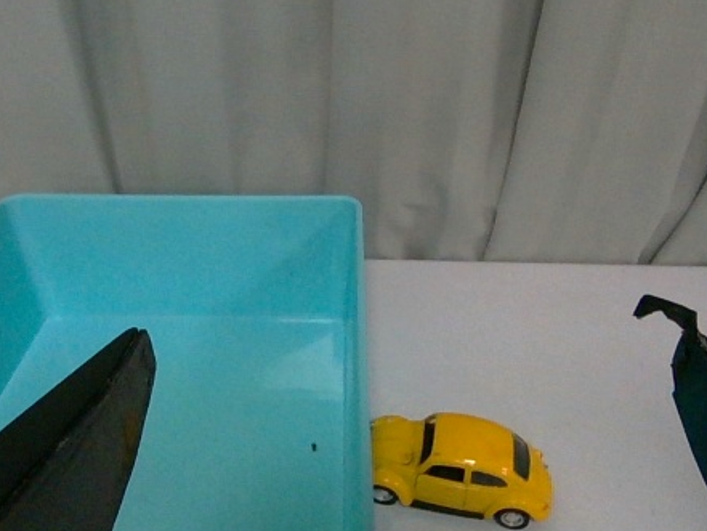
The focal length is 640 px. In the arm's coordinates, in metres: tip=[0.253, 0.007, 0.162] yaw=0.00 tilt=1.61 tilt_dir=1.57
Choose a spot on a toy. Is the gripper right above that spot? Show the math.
Toy: pixel (459, 466)
Where the gripper would land: below the picture
Error right in the picture: about 0.057 m
Error up in the picture: about 0.149 m
Picture right, in the arm's axes = (cos(yaw), sin(yaw)) = (cos(0.00), sin(0.00)) = (1.000, 0.000)
Picture up, in the arm's axes = (-sin(yaw), cos(yaw)) = (0.000, 1.000)
Move = error right * picture right + error up * picture up = 0.057 * (1.000, 0.000) + 0.149 * (0.000, 1.000) = (0.057, 0.149) m
New position = tip + move = (0.253, 0.007) + (0.057, 0.149) = (0.310, 0.156) m
Length of the move = sqrt(0.057^2 + 0.149^2) = 0.160 m
Lined up (within 0.02 m)? 0.160 >= 0.02, so no
